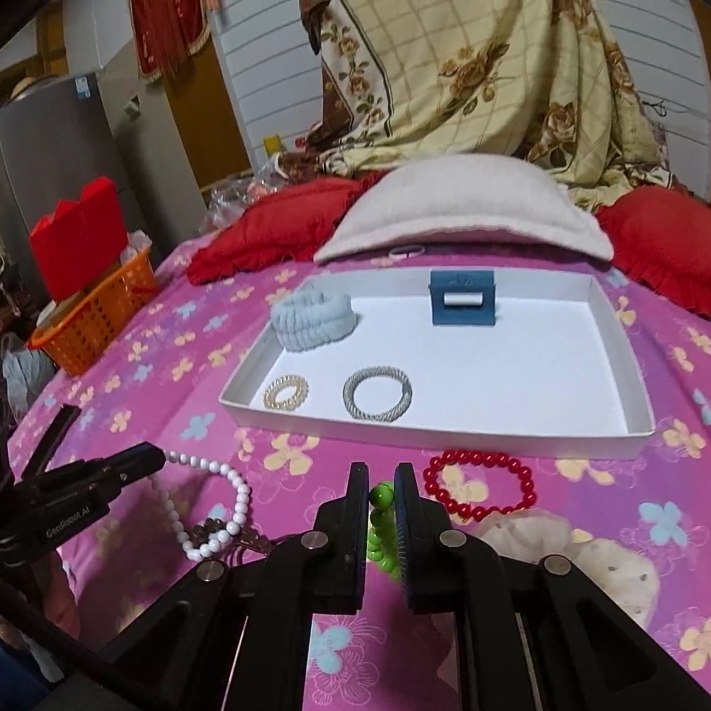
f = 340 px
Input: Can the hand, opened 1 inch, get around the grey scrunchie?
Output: no
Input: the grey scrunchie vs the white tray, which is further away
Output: grey scrunchie
